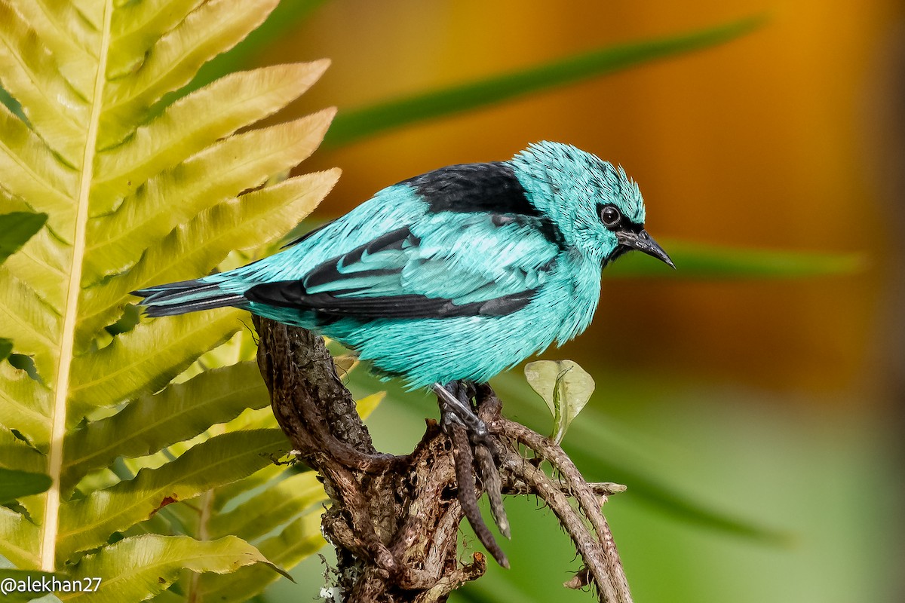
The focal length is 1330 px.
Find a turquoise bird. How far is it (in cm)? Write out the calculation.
Location: (449, 265)
Edges: (152, 316), (641, 225)
Span in the image = √((641 - 152)² + (316 - 225)²) = 497 px
Real span ≈ 11.0 cm
Distance from the camera = focal length × real span / span in the image = 1330 × 11.0 / 497 = 29.4 cm
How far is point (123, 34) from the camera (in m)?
0.267
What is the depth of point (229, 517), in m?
0.286
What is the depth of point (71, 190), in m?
0.265
